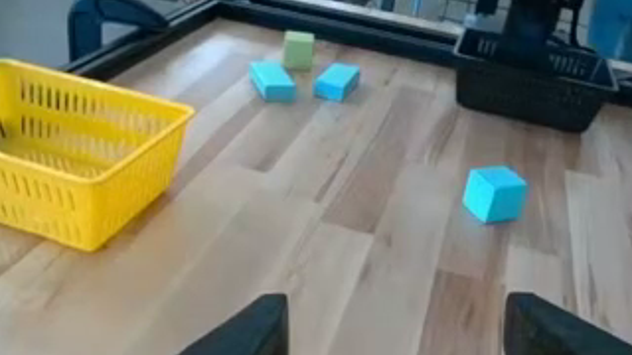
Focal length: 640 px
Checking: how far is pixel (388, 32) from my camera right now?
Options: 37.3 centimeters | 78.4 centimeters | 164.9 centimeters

78.4 centimeters

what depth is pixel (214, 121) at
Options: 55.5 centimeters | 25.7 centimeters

55.5 centimeters

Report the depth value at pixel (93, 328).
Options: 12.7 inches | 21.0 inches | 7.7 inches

12.7 inches

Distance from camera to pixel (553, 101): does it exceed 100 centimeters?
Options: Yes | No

No

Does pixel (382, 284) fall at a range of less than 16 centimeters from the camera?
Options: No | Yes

No

